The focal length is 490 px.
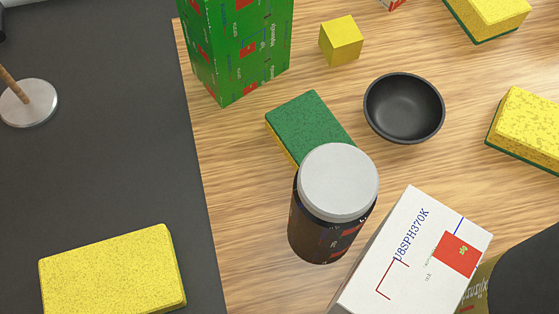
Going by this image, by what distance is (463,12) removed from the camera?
57.0cm

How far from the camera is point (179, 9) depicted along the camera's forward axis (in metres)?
0.451

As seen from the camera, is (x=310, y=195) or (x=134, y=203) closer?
(x=310, y=195)

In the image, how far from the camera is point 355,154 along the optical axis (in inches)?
13.90

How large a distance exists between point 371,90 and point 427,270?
0.841 feet

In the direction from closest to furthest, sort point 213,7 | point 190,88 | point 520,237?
1. point 213,7
2. point 520,237
3. point 190,88

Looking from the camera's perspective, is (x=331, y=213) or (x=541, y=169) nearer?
(x=331, y=213)

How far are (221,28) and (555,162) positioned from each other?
0.349 metres

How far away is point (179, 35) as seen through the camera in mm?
570

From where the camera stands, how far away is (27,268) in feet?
1.504

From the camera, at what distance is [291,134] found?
49.1 cm

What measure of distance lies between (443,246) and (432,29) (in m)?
0.348

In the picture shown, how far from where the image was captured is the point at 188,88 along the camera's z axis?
54.1cm

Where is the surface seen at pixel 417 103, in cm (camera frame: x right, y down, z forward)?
(14.8, -5.8, 53.3)

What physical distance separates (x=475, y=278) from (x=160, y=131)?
0.337m

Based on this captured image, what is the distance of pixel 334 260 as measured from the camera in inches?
17.68

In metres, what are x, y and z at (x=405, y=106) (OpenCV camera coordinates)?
(0.136, -0.055, 0.533)

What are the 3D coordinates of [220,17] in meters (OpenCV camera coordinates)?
(-0.049, -0.115, 0.407)

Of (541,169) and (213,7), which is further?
(541,169)

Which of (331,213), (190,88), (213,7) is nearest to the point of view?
(331,213)

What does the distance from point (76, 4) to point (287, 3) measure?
0.287 meters

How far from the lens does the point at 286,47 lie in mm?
513

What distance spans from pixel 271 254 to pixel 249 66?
0.613 ft
